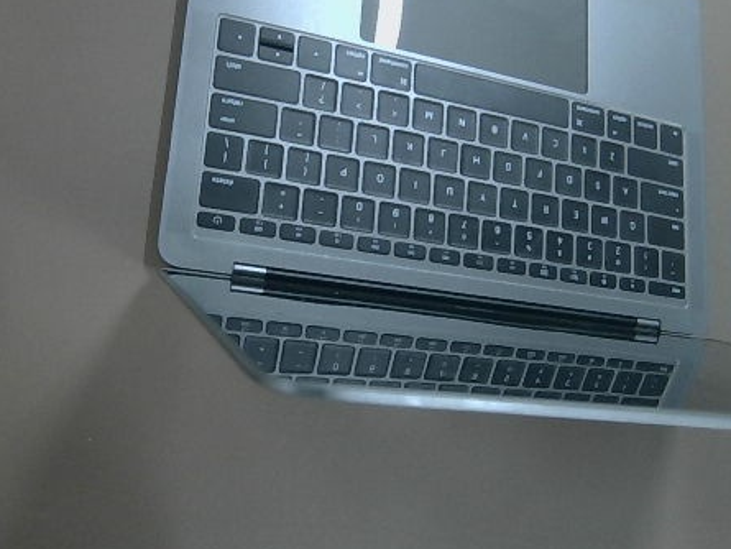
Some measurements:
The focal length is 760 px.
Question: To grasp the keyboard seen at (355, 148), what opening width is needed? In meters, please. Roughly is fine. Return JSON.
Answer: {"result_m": 0.10}

